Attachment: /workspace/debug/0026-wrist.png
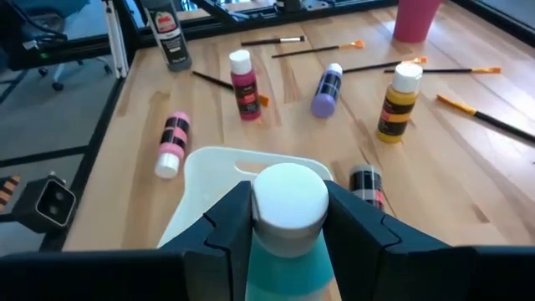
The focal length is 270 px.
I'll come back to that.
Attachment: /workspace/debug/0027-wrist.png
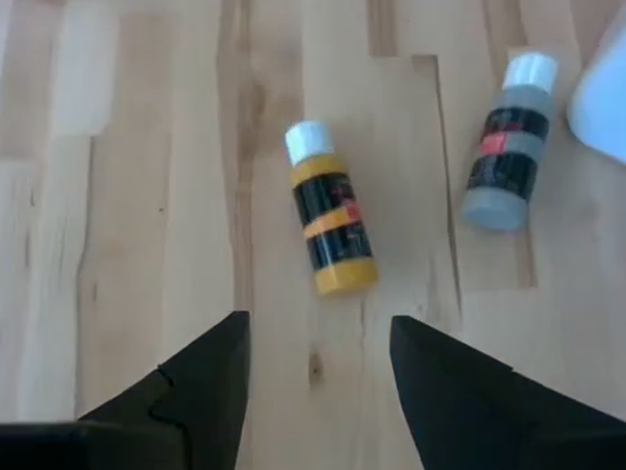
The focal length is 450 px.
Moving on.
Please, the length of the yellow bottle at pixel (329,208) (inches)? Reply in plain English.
The longest side of the yellow bottle at pixel (329,208) is approximately 4.0 inches.

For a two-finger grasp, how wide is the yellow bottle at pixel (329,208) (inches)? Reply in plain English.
The breadth of the yellow bottle at pixel (329,208) is about 1.3 inches.

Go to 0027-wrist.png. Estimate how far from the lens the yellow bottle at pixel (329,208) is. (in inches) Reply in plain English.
The depth of the yellow bottle at pixel (329,208) is 9.5 inches.

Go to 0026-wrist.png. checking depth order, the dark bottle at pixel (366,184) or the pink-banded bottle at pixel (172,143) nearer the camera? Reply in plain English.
Weighing the dark bottle at pixel (366,184) against the pink-banded bottle at pixel (172,143) for camera distance, the nearer is the dark bottle.

